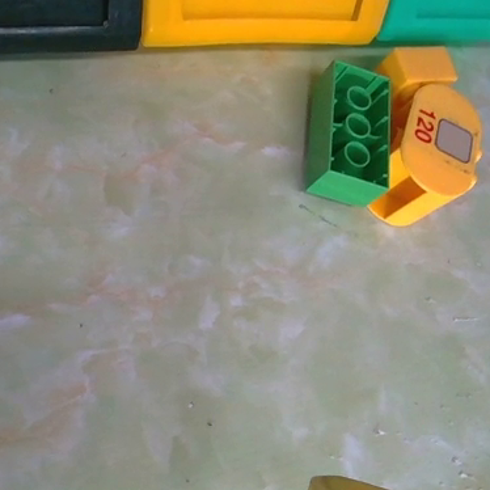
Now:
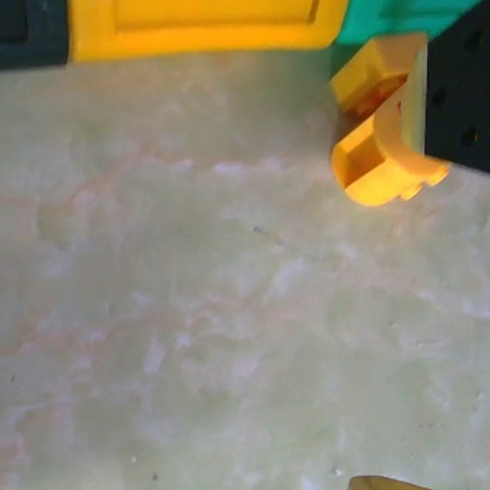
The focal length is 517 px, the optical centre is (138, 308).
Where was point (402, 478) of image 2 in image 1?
[441, 443]
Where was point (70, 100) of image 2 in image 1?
[134, 85]
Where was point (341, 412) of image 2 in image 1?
[382, 376]
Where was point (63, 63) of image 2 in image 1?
[133, 49]
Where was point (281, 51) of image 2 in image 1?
[323, 51]
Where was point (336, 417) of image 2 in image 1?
[377, 380]
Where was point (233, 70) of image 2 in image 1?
[280, 65]
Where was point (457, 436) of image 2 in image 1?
out of view
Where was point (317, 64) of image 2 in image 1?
[356, 64]
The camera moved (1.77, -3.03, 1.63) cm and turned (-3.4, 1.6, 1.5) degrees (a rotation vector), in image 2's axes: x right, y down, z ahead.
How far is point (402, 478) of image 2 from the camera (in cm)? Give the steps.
Match in image 1: (441, 443)
Lens distortion: small
Corrected for the turn = (441, 443) rotated by (3.4, -1.6, -1.5) degrees = (421, 401)
Disparity in y = 401 − 478 = -77 px
Pixels from centre = 401 − 308 = 93 px
Depth = (focal length × move down − pixels from centre × move ahead) / disparity = (517 × (-3.03) − 93 × 1.63) / (-77) = (-1566.51 − 151.59) / (-77) = -1718.1 / (-77) = 22.3 cm
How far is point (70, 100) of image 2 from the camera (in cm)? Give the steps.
Match in image 1: (134, 85)
Lens distortion: small
Corrected for the turn = (134, 85) rotated by (3.4, -1.6, -1.5) degrees = (113, 48)
Disparity in y = 48 − 100 = -52 px
Pixels from centre = 48 − 308 = -260 px
Depth = (focal length × move down − pixels from centre × move ahead) / disparity = (517 × (-3.03) − (-260) × 1.63) / (-52) = (-1566.51 − (-423.8)) / (-52) = -1142.71 / (-52) = 22.0 cm
